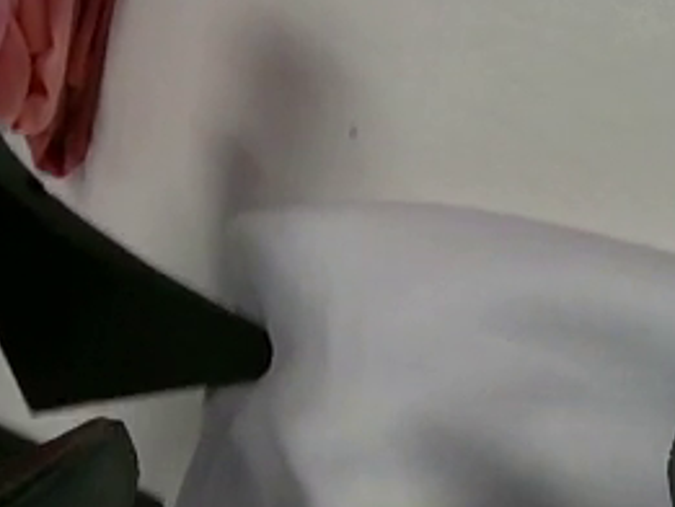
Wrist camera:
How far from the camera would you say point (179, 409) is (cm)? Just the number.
36.0
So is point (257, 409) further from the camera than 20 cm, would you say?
Yes.
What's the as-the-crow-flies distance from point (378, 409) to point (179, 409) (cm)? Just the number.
15.1
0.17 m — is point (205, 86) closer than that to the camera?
No.
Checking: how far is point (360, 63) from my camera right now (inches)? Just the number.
10.0
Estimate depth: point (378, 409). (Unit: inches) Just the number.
8.9
